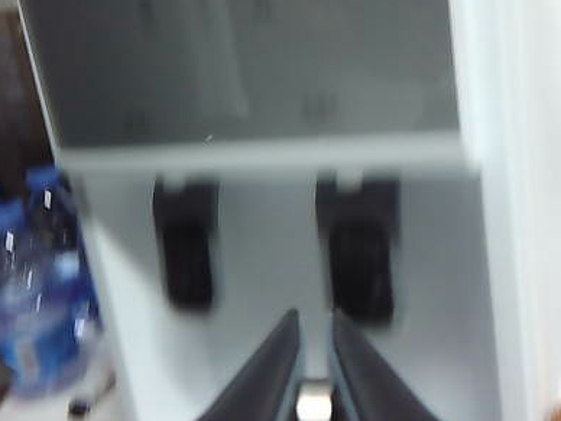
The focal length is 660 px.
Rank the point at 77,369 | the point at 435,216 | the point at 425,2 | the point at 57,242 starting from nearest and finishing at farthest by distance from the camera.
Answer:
1. the point at 425,2
2. the point at 435,216
3. the point at 77,369
4. the point at 57,242

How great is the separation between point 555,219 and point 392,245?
0.152m

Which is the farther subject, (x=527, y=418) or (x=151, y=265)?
(x=151, y=265)

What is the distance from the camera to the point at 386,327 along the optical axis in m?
0.323

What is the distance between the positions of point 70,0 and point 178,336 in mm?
218

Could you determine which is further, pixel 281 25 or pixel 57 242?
pixel 57 242

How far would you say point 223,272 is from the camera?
371mm

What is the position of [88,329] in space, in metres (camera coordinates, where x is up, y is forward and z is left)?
(-0.117, 0.675, 0.190)

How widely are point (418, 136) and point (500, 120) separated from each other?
0.122 ft

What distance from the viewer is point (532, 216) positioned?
325 millimetres

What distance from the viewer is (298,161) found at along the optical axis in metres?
0.290

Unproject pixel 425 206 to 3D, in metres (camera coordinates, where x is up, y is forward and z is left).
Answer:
(0.002, 0.310, -0.069)

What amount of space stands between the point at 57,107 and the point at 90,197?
5.6 centimetres

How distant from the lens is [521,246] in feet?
0.965

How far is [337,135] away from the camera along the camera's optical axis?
278 millimetres

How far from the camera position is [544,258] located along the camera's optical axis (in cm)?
36.0

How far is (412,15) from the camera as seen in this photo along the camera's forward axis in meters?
0.245

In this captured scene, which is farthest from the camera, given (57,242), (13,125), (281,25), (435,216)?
(13,125)

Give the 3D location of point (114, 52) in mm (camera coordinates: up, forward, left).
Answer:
(77, 317, 80)

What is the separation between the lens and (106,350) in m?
0.636

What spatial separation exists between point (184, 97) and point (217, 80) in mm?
21

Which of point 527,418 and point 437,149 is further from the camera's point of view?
point 527,418
